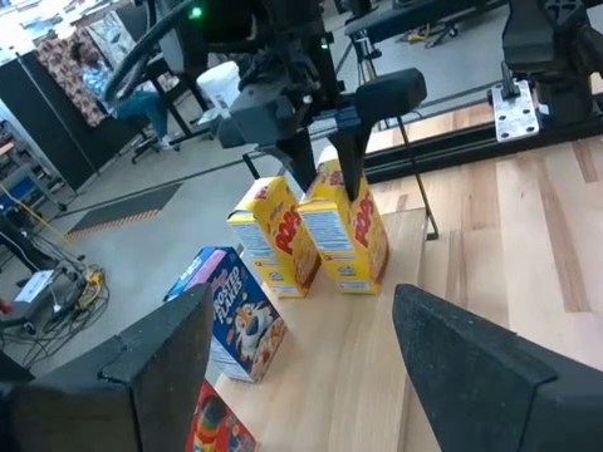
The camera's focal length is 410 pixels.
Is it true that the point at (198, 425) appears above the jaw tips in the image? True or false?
False.
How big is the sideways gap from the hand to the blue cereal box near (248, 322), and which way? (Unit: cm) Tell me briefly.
Probably 3.0 centimeters to the left.
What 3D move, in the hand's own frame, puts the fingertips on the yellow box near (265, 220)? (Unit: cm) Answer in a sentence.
Move 1.3 centimeters to the left, 7.8 centimeters down and 29.9 centimeters forward.
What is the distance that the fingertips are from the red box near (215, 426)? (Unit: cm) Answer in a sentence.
I'd put it at 24.1 centimeters.
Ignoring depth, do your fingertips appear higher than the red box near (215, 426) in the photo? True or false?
True.
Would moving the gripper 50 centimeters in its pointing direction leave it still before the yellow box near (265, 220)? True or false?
False.
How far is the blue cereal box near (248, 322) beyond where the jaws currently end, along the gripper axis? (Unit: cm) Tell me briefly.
About 24.1 centimeters along the axis.
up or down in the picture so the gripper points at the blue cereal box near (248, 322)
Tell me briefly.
Down, in the image.
